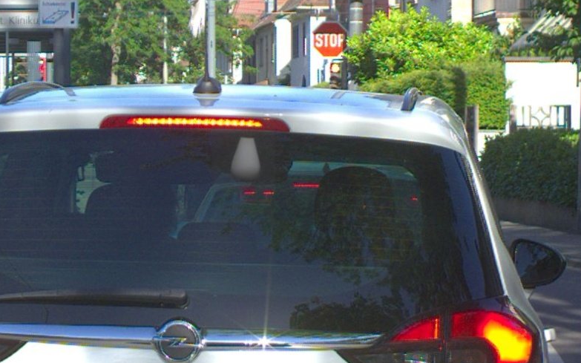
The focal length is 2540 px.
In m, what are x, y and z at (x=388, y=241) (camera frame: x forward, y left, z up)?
(5.89, -0.22, -0.14)

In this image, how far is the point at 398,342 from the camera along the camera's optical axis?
19.2 ft

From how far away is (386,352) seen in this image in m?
5.84

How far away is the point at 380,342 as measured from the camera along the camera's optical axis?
19.1 feet

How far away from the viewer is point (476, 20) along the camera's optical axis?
5976cm

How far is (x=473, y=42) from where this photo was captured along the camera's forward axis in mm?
57271

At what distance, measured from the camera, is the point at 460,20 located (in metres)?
59.9

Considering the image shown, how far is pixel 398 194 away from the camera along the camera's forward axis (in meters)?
5.82

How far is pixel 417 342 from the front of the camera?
19.0ft

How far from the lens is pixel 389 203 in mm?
5918
